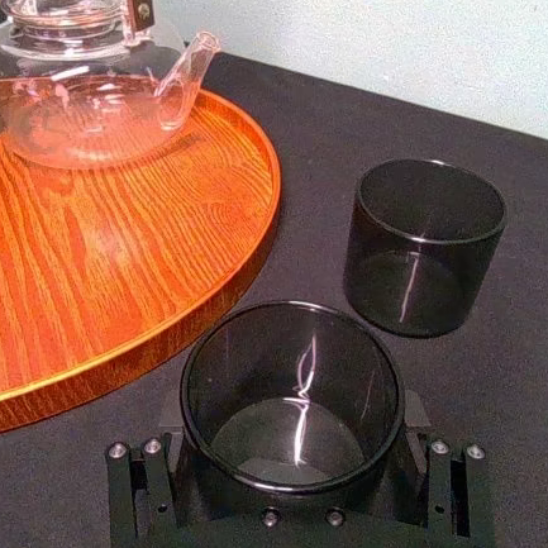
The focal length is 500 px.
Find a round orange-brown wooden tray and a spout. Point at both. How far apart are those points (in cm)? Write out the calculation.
Round orange-brown wooden tray: pixel (37, 286), depth ~ 25.1 cm
Spout: pixel (177, 90), depth ~ 31.0 cm
Gap across the image ~ 13.3 cm
Depth gap = 31.0 - 25.1 = 5.9 cm
Straight-line distance = sqrt(gap across the image**2 + depth gap**2) = sqrt(13.3**2 + 5.9**2) = 14.5 cm
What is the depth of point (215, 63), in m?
0.50
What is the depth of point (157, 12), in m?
0.56
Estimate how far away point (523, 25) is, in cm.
35.8
